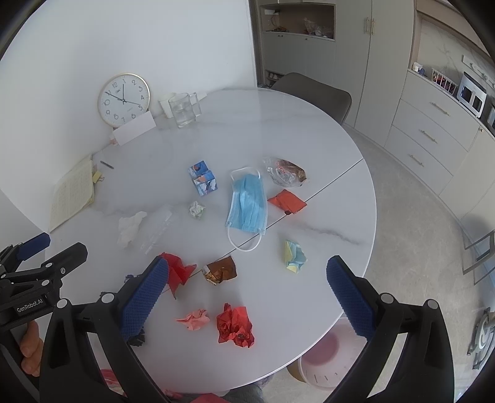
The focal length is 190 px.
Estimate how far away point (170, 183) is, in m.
0.507
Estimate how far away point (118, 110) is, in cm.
62.9
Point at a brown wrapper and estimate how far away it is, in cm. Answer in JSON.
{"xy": [220, 269], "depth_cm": 33.6}
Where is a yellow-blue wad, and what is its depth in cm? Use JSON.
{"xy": [295, 256], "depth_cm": 33.4}
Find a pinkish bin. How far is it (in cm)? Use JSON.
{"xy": [327, 356], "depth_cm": 51.6}
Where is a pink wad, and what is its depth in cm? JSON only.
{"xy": [194, 319], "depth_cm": 28.5}
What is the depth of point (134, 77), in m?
0.574
